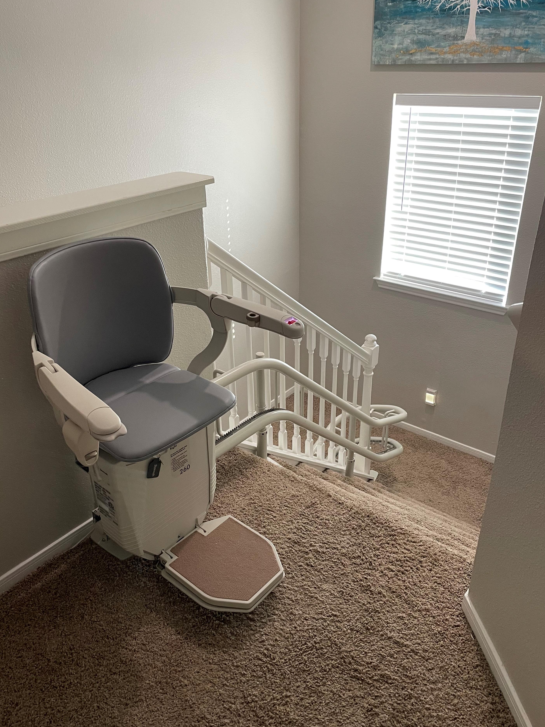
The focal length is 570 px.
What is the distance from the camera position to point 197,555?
1788 mm

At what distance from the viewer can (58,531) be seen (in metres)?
1.93

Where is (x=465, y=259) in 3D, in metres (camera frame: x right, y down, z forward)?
(1.38, -0.75, 4.11)

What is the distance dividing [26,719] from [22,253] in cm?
122

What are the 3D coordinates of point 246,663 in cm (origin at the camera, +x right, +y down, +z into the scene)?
(-7, 83, 156)

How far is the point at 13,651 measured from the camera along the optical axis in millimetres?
1599

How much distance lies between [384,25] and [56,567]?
146 inches

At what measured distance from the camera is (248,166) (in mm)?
4010

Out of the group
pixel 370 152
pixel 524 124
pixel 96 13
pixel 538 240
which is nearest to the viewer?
pixel 538 240

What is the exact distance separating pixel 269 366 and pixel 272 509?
0.54 meters

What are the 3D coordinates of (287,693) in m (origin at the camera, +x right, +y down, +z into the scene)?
(0.04, 0.87, 1.50)

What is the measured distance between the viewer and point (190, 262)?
213 cm

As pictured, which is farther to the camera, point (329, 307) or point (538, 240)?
point (329, 307)

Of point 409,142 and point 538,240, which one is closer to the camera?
point 538,240

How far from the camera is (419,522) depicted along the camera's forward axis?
2.61 m

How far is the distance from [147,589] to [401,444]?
321 centimetres

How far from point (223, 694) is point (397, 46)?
12.5 feet

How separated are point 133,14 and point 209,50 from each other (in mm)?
598

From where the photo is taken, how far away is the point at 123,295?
1668mm

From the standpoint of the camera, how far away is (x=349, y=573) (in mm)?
1843

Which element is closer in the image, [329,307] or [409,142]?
[409,142]

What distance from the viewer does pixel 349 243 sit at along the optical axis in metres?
4.54

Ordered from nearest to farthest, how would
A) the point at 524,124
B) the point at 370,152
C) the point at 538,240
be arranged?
the point at 538,240, the point at 524,124, the point at 370,152
